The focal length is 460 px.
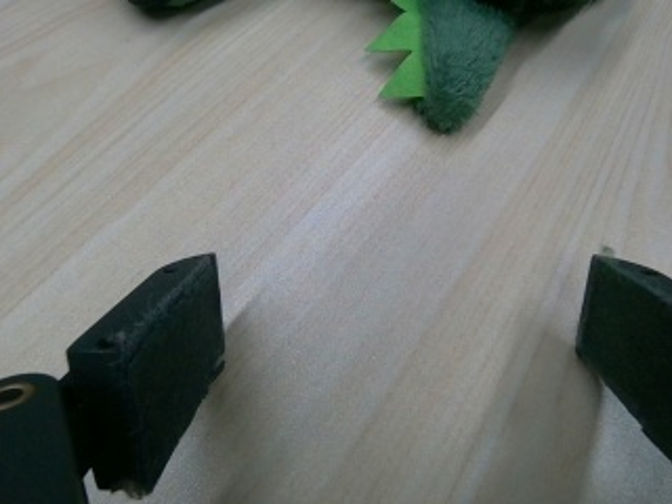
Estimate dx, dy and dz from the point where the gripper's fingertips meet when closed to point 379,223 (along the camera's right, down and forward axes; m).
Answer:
(-0.005, -0.015, 0.006)

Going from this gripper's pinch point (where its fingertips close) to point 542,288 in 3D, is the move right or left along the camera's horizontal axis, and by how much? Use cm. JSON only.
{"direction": "right", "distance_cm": 3.4}

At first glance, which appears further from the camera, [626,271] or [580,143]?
[580,143]

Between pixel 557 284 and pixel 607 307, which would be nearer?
pixel 607 307

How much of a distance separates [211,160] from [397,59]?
68 millimetres

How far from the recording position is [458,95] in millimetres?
125

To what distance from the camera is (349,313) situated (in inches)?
4.22

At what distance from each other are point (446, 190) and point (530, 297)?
0.117 feet

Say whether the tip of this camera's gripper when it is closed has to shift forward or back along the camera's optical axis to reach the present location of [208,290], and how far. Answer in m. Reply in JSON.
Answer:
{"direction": "back", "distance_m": 0.028}

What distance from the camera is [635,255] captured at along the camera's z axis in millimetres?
111

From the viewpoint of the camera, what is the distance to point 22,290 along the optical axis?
4.49 inches

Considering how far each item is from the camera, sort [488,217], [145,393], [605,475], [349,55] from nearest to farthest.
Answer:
1. [145,393]
2. [605,475]
3. [488,217]
4. [349,55]

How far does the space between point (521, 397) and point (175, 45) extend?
149 millimetres

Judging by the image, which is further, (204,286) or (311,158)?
(311,158)

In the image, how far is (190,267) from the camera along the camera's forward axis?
0.082 metres

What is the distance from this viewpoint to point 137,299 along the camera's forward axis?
2.88 inches

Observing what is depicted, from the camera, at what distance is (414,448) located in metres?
0.093

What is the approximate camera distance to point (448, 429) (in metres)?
0.094

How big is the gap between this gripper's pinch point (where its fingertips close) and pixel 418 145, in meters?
0.042

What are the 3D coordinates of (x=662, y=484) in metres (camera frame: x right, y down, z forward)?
(0.065, 0.047, 0.087)

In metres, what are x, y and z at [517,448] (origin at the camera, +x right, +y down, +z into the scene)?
(0.038, 0.041, 0.092)

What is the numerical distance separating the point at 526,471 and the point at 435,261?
0.050 meters

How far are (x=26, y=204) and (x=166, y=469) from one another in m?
0.081

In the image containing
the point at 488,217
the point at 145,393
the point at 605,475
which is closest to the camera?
the point at 145,393

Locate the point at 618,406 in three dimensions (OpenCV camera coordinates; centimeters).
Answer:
(6.1, 3.3, 9.4)

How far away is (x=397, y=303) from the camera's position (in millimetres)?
108
